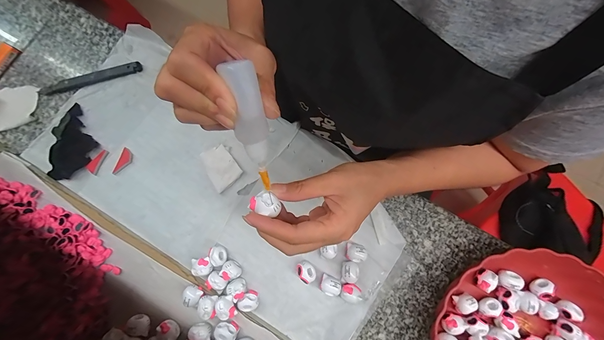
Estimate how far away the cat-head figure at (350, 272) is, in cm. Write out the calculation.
Edge pixels: (350, 261), (350, 283)
True size across the line of sight ≈ 2.8 cm
Apparent size = 283 - 261 = 22 px
Focal length ≈ 260 px
Depth = focal length × true size / apparent size = 260 × 2.8 / 22 = 33.1 cm
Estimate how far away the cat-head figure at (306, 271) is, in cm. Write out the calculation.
Edge pixels: (306, 261), (306, 284)
True size across the line of sight ≈ 2.9 cm
Apparent size = 284 - 261 = 23 px
Depth = focal length × true size / apparent size = 260 × 2.9 / 23 = 32.8 cm
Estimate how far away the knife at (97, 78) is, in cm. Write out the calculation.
Edge pixels: (39, 92), (142, 66)
True size across the line of sight ≈ 15.4 cm
Apparent size = √((142 - 39)² + (92 - 66)²) = 106 px
Depth = focal length × true size / apparent size = 260 × 15.4 / 106 = 37.8 cm
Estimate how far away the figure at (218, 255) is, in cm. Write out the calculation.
Edge pixels: (218, 244), (218, 267)
True size across the line of sight ≈ 2.9 cm
Apparent size = 267 - 244 = 23 px
Depth = focal length × true size / apparent size = 260 × 2.9 / 23 = 32.8 cm
